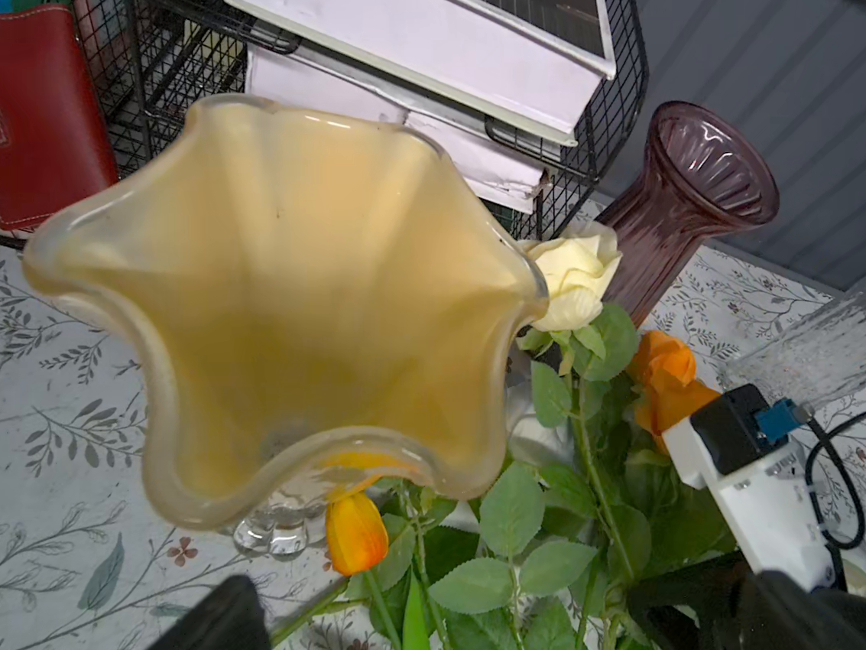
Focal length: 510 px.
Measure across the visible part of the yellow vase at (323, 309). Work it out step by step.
Actual size ≈ 12.8 cm
Opposite edges: (143, 452), (471, 192)
Size in pixels = √((471 − 143)² + (452 − 192)²) = 419 px
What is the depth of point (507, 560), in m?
0.32
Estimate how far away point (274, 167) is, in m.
0.19
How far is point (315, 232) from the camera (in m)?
0.21
